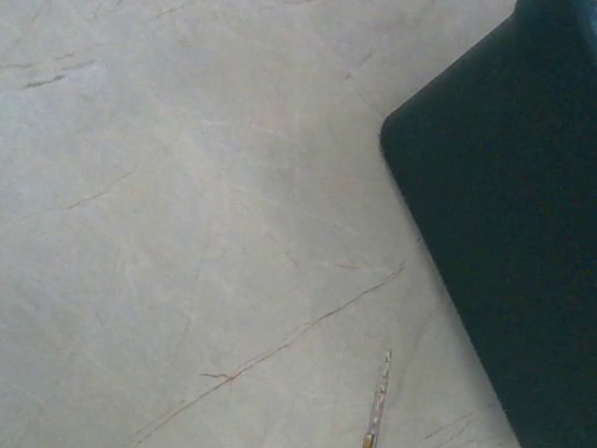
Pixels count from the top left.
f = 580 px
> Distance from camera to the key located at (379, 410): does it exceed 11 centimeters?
Yes
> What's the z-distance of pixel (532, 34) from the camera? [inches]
4.5 inches
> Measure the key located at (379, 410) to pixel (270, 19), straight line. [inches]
4.4 inches
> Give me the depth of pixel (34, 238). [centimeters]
13.0 centimeters
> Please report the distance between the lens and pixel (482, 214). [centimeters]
14.7 centimeters
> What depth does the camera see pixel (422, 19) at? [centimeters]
18.9 centimeters
